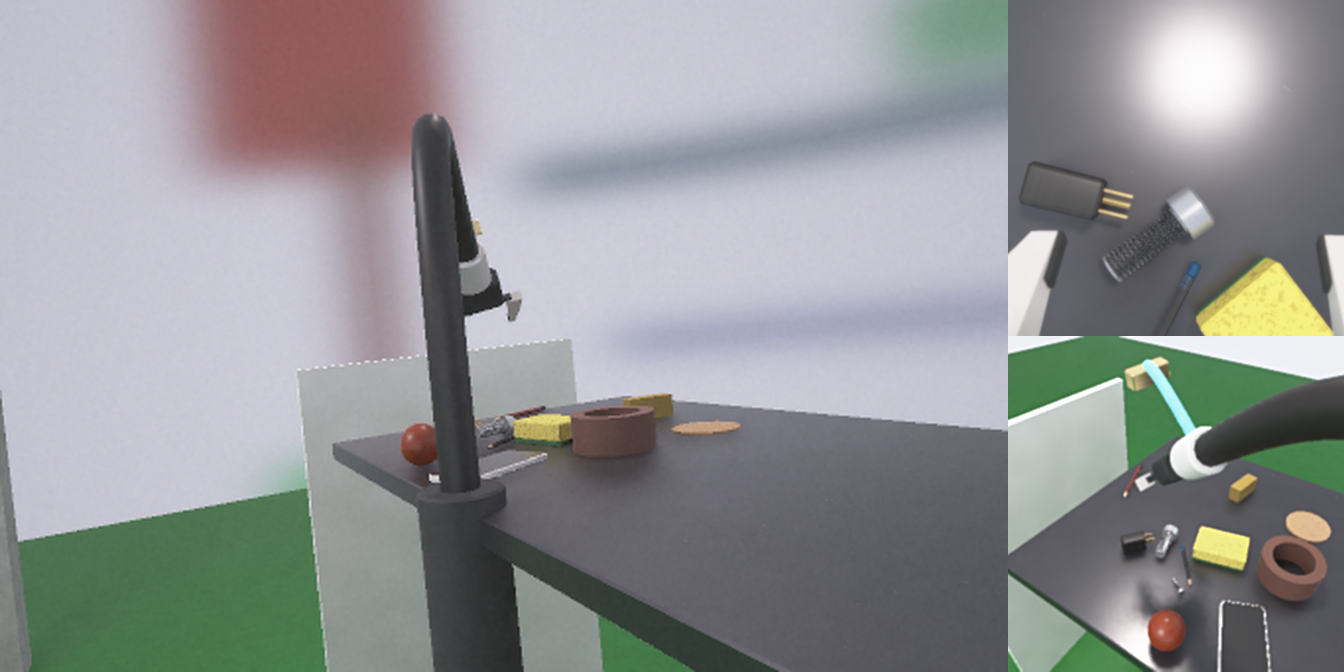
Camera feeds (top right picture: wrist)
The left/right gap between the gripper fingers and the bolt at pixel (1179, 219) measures 1.7 centimeters to the left.
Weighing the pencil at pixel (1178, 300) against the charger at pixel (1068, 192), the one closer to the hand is the charger.
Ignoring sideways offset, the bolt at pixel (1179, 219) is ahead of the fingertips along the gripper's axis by 9.4 centimeters.
